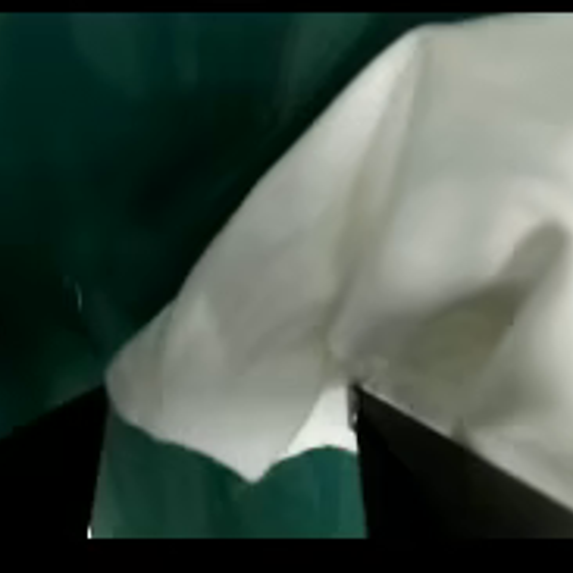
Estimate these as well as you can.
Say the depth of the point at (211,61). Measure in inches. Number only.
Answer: 5.1
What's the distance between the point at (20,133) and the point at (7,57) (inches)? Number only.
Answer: 0.5
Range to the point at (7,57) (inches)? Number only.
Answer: 4.7
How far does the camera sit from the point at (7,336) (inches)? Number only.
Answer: 5.6
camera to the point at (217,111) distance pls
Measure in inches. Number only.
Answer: 5.2
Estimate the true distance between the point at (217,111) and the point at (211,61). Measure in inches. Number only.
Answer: 0.4
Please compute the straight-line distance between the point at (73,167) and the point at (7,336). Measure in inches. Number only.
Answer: 1.5
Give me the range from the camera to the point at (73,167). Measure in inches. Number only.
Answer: 5.1
